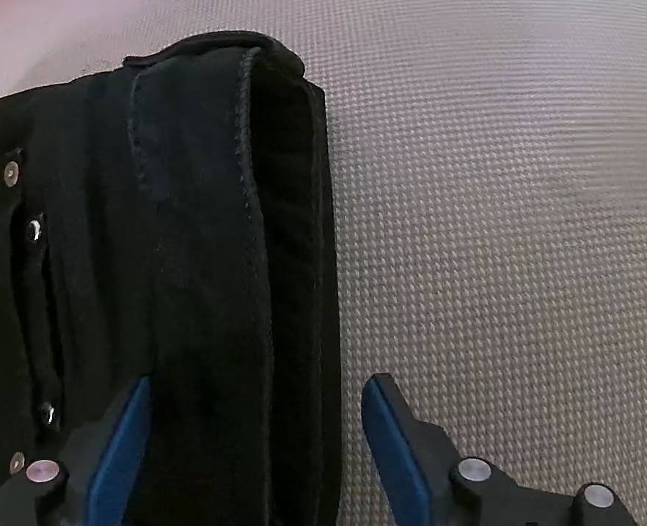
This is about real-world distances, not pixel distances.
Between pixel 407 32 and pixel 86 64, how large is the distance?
22.9 centimetres

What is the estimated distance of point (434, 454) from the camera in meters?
0.087

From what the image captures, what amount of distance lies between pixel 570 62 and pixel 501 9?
0.145 feet

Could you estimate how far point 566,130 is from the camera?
0.158 metres

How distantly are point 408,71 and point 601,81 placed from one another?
0.296 feet

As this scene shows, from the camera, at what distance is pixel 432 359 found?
0.457ft

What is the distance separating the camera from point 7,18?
1.066 feet

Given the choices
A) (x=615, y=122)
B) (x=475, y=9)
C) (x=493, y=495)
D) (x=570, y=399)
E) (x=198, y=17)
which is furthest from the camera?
(x=198, y=17)

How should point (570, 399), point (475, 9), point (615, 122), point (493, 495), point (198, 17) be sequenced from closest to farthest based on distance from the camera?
point (493, 495), point (570, 399), point (615, 122), point (475, 9), point (198, 17)

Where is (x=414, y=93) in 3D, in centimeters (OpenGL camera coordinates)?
(3.9, 6.9, -17.6)

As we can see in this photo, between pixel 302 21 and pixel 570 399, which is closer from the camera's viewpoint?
pixel 570 399

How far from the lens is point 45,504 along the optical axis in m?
0.061

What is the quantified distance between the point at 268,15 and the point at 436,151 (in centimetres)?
12.3

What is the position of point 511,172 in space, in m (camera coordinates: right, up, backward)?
(0.071, 0.033, -0.156)

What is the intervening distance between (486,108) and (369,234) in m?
0.073

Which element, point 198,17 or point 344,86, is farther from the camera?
point 198,17

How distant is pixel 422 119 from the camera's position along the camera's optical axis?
0.170 m

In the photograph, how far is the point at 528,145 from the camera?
0.520 feet

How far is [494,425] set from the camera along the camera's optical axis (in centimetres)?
12.9

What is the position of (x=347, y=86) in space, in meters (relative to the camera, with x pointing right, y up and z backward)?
(0.012, 0.074, -0.182)

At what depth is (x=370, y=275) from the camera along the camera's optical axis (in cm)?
15.2

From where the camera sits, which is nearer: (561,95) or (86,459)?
(86,459)

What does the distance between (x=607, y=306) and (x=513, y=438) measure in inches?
2.18
